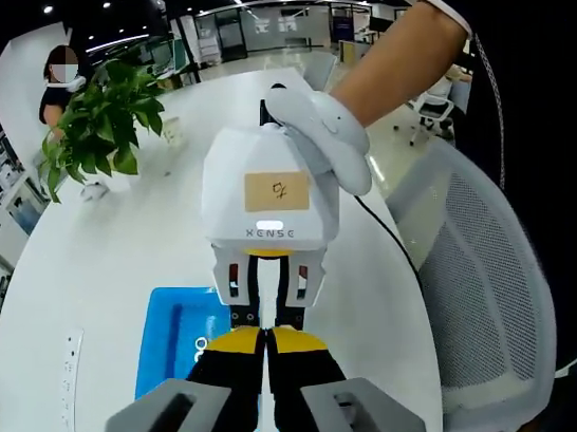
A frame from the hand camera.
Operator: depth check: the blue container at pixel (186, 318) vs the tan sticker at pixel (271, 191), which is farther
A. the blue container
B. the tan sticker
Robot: A
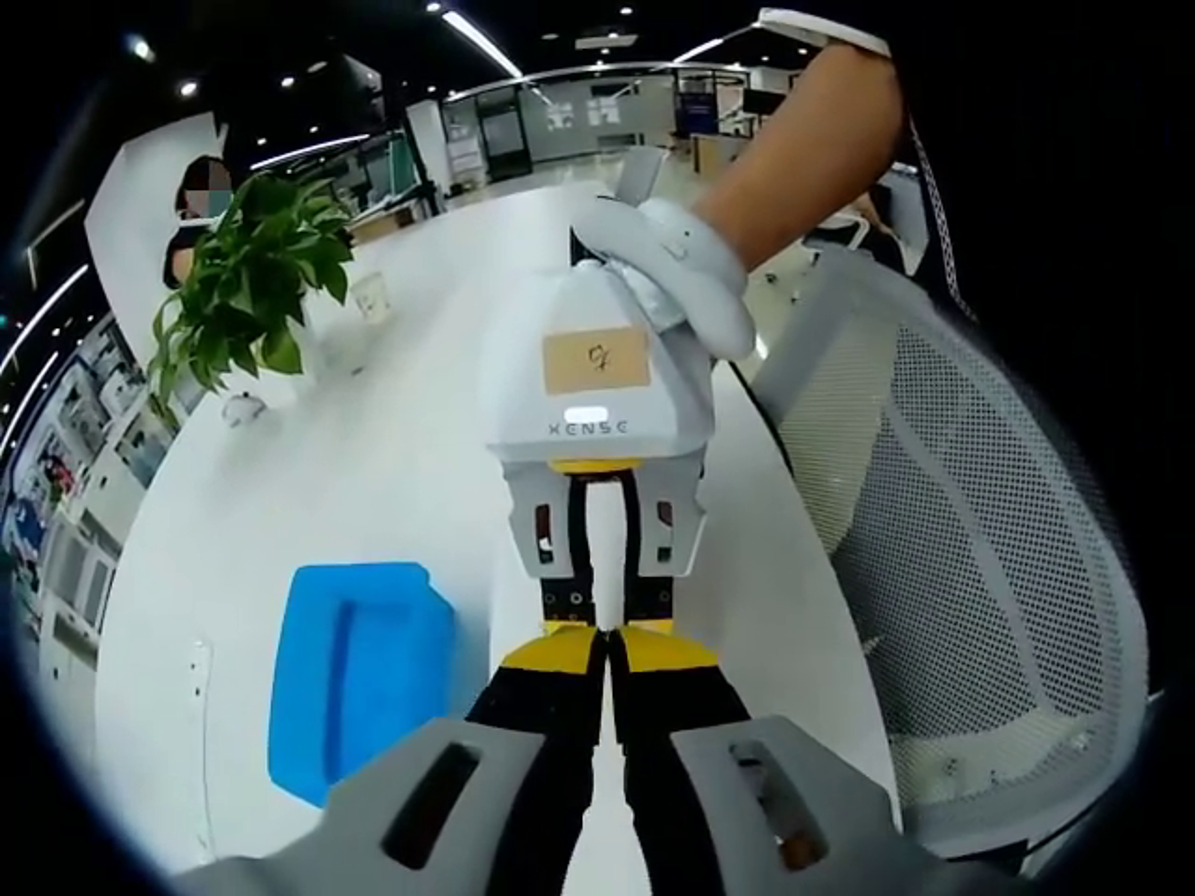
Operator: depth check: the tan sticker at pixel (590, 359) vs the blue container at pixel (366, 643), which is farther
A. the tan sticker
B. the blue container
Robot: B
